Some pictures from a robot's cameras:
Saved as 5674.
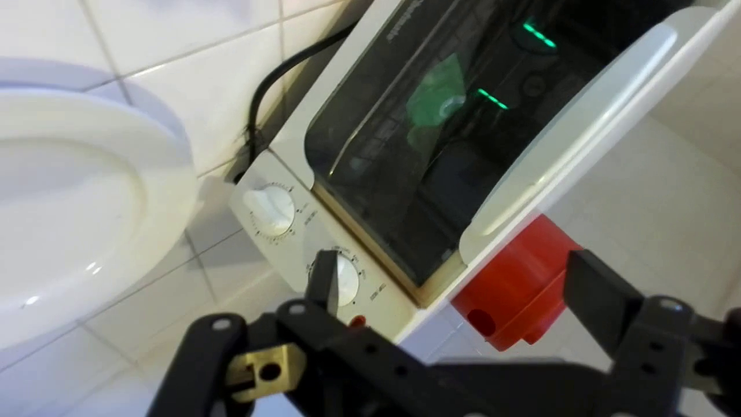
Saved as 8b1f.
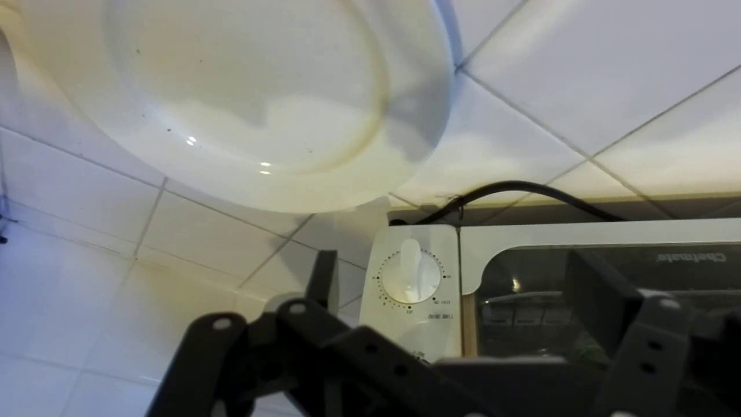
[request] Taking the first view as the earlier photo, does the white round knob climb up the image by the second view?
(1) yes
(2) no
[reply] 2
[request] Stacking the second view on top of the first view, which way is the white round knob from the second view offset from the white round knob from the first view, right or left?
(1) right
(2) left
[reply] 1
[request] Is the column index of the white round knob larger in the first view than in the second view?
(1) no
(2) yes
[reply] 1
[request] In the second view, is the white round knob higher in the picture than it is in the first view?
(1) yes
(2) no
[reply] 2
